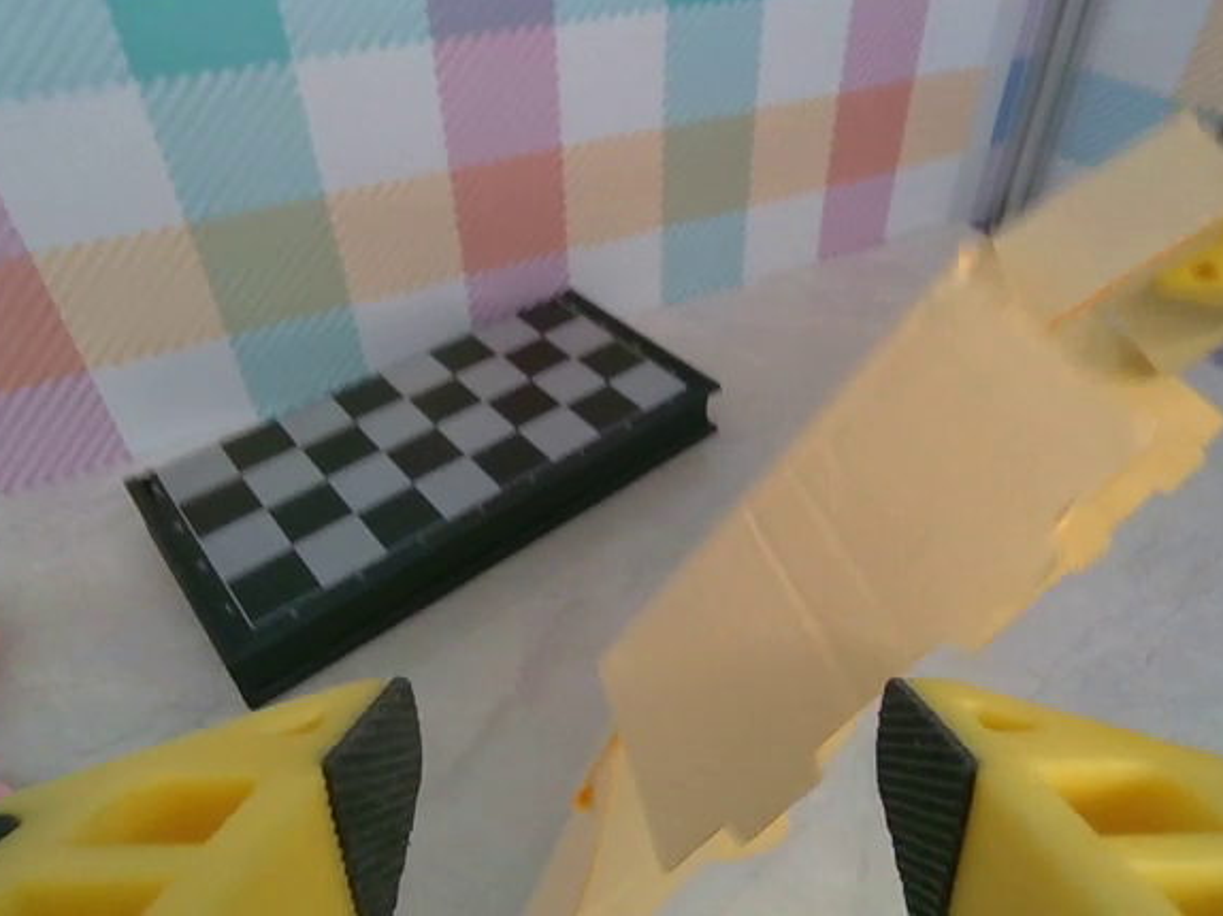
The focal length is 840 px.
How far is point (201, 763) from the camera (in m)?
0.070
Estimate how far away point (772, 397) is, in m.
0.661
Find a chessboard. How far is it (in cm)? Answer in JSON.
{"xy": [307, 531], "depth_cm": 49.3}
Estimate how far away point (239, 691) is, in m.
0.454
